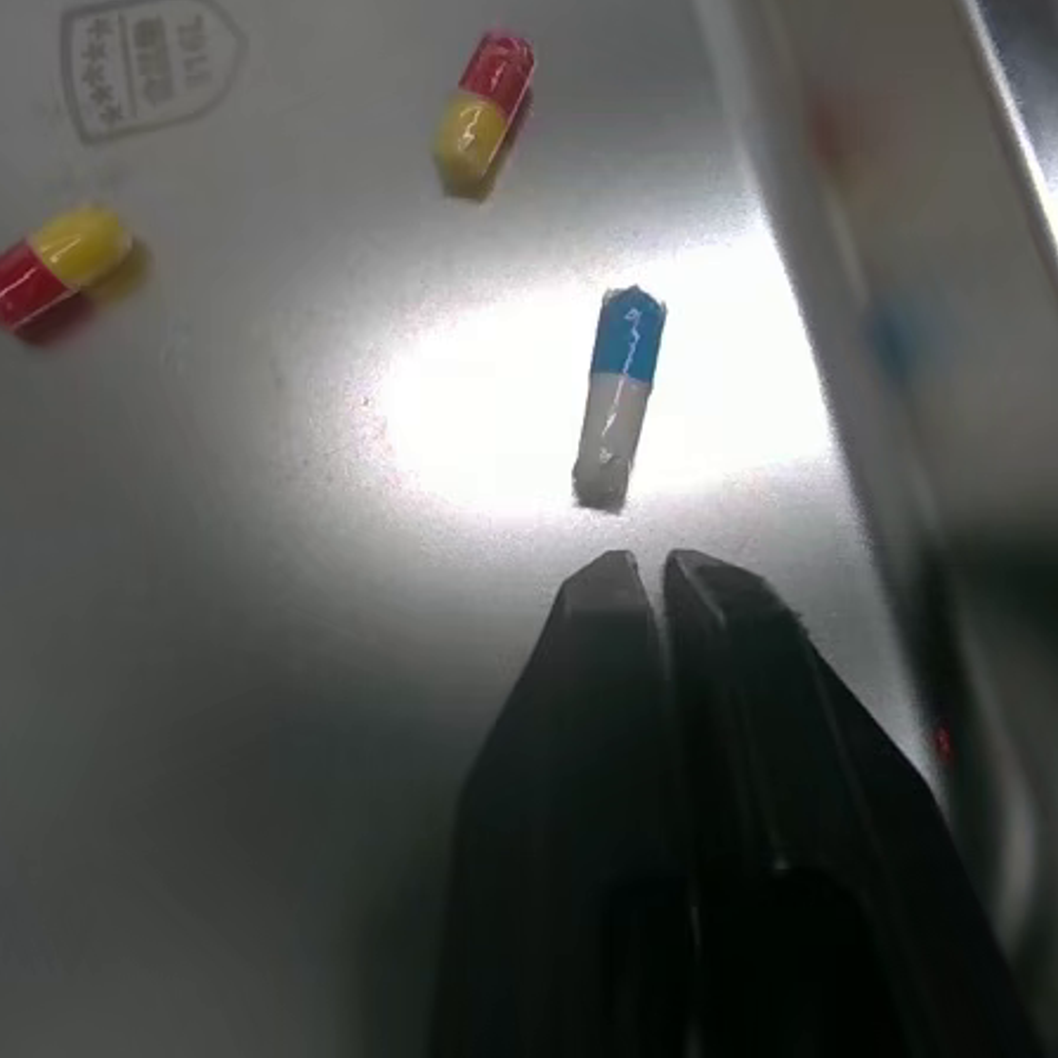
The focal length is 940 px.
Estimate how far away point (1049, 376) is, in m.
0.086
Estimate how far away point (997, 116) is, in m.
0.087
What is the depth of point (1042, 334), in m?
0.086
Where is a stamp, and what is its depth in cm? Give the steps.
Location: (149, 60)
Edge pixels: (61, 80), (244, 44)
Size in pixels = sqrt((244 - 61)^2 + (80 - 44)^2) = 187 px
Real size: about 2.5 cm
Distance from the camera = focal length * real size / size in pixels = 940 * 2.5 / 187 = 12.6 cm
